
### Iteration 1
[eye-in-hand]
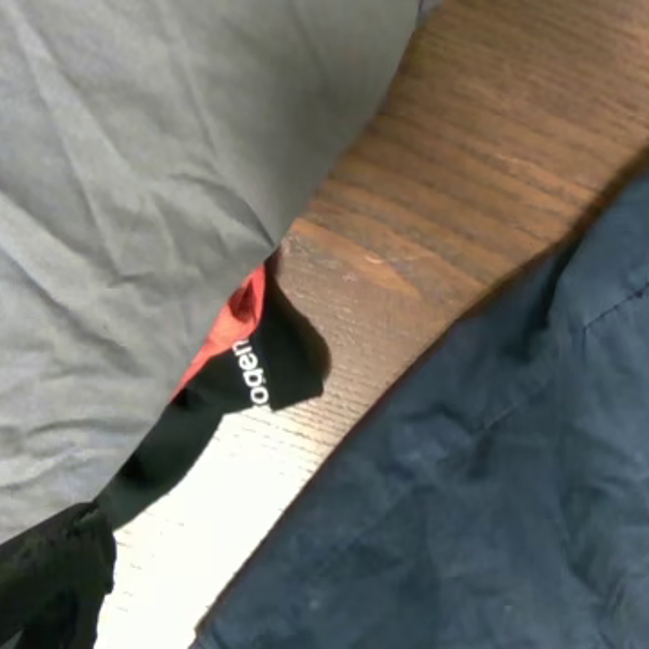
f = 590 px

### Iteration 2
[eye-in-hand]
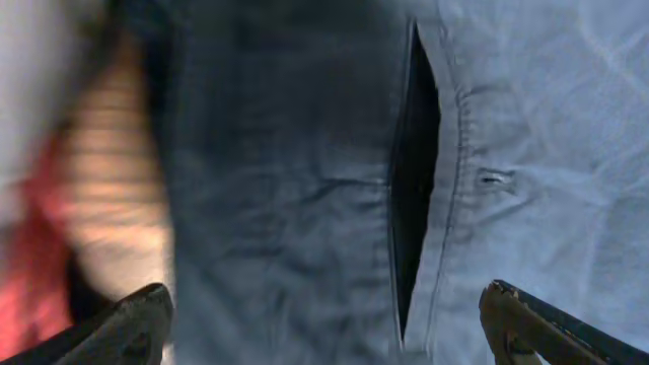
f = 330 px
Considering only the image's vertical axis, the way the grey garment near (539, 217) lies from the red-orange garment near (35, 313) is up.
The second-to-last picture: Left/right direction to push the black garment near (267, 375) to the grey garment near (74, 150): left.
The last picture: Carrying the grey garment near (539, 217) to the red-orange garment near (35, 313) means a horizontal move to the left in the frame.
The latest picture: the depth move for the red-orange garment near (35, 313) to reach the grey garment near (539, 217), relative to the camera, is farther
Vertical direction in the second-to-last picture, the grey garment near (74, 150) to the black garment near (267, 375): down.
